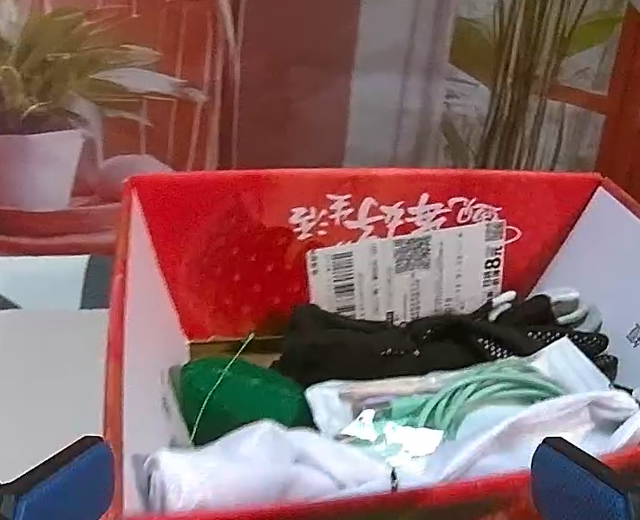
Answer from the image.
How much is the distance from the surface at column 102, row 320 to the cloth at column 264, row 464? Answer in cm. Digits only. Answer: 28.6
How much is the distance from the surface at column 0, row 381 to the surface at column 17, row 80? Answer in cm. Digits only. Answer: 31.1
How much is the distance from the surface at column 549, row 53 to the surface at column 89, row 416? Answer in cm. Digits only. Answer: 53.9
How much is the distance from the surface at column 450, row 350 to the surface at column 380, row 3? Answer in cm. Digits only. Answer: 36.3
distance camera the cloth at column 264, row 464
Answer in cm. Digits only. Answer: 19.0
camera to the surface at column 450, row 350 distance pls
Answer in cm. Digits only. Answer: 34.7
